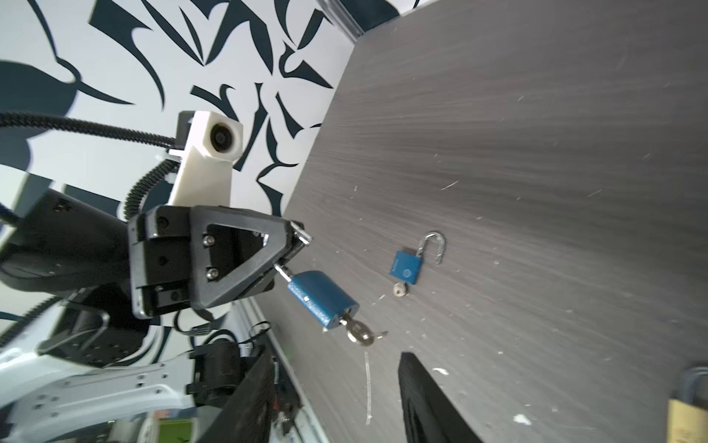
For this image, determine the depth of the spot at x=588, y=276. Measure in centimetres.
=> 21.5 centimetres
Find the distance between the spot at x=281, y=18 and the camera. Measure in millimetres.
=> 622 millimetres
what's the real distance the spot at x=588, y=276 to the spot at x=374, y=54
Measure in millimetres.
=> 578 millimetres
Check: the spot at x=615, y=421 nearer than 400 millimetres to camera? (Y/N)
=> Y
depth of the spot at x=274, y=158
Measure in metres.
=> 0.704 metres
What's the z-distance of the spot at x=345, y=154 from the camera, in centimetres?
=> 54.9 centimetres
